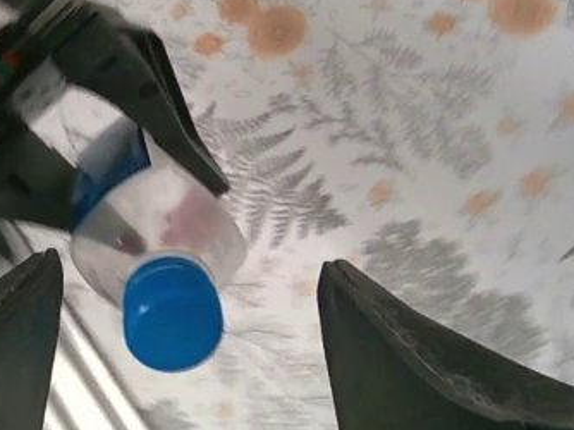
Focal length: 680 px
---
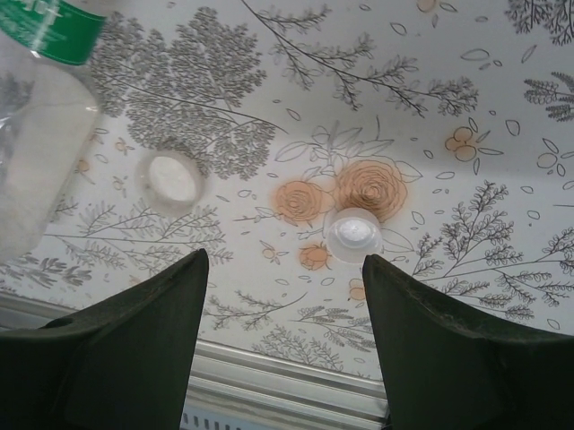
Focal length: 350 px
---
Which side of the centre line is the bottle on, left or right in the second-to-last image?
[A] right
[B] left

B

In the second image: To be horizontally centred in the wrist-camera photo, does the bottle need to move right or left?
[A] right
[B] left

A

